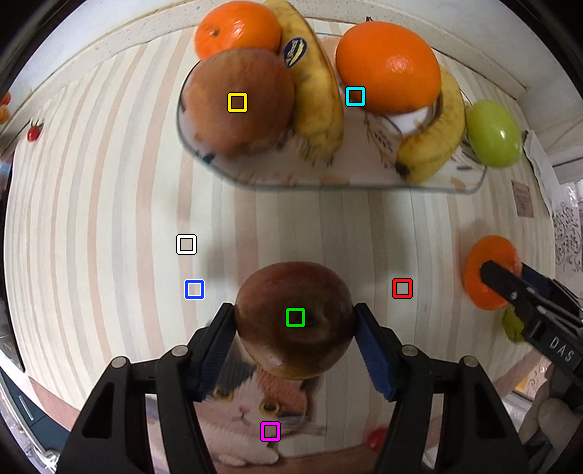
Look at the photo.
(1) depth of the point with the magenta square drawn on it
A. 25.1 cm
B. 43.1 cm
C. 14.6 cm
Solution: C. 14.6 cm
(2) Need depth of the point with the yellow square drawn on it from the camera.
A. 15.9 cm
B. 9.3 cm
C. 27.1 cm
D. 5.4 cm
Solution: B. 9.3 cm
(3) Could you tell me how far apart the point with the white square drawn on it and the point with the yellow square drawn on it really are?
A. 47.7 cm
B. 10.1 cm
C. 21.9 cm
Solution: B. 10.1 cm
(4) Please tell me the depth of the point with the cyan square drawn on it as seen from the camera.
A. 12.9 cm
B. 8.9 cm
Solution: A. 12.9 cm
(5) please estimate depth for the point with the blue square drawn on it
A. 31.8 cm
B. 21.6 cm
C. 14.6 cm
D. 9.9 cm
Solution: C. 14.6 cm
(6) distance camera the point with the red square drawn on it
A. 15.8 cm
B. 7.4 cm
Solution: A. 15.8 cm
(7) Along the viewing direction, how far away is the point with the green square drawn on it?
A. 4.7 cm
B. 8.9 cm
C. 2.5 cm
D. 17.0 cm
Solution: B. 8.9 cm
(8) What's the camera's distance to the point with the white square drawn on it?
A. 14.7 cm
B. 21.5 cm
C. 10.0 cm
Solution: A. 14.7 cm
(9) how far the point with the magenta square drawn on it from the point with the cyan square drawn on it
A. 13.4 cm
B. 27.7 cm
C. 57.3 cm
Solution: B. 27.7 cm
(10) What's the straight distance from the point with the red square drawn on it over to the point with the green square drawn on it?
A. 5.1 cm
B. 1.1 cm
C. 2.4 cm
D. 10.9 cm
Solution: D. 10.9 cm
